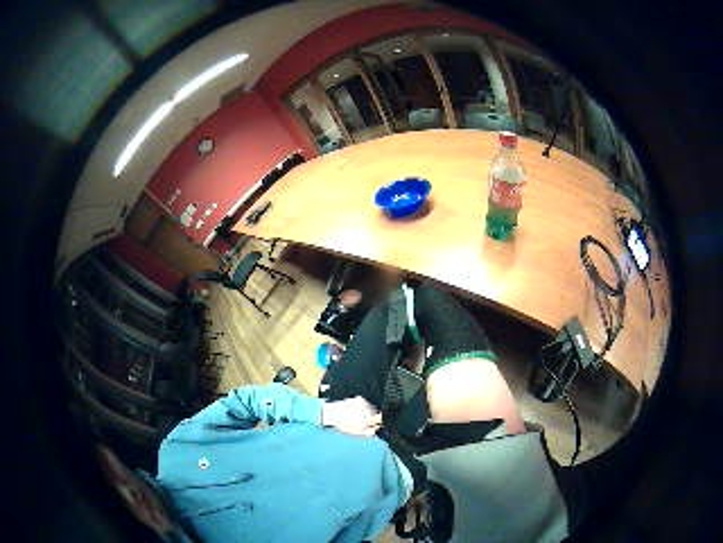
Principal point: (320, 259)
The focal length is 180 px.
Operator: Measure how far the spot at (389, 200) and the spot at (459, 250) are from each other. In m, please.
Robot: 0.266m
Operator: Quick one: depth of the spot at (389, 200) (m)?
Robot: 0.488m
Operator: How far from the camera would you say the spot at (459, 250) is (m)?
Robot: 0.286m
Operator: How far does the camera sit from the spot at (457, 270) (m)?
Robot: 0.268m
